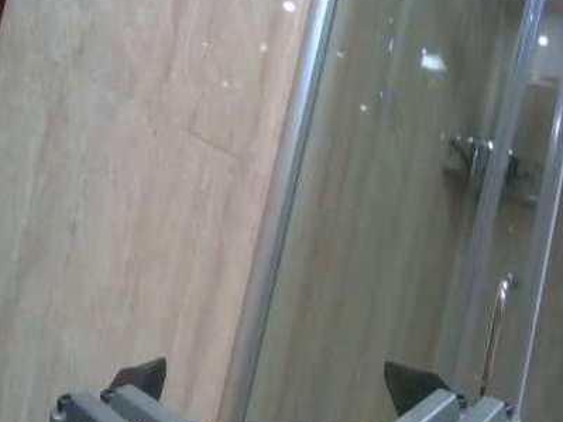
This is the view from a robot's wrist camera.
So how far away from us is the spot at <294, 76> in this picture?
34.0 inches
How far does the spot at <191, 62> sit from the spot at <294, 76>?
8.8 inches
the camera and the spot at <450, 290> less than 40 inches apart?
yes
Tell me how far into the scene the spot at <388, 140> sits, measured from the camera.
29.1 inches
